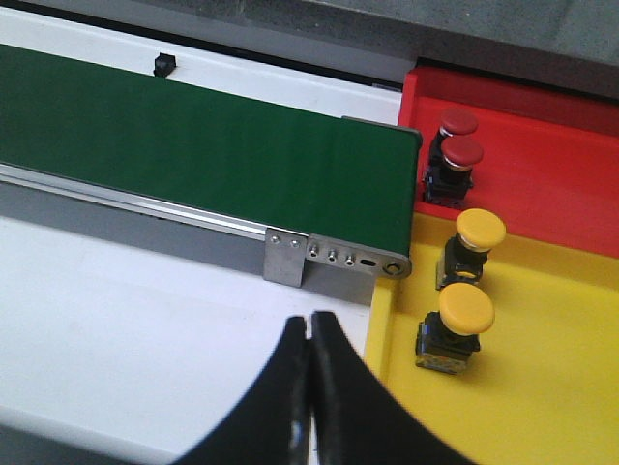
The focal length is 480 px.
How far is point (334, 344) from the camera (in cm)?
9.5
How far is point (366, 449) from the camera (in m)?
0.062
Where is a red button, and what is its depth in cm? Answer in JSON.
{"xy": [458, 121], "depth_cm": 45.6}
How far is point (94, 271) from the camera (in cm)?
40.3
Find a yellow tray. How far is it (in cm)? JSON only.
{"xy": [534, 399], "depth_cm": 36.1}
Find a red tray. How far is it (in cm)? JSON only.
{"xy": [546, 176], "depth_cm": 53.0}
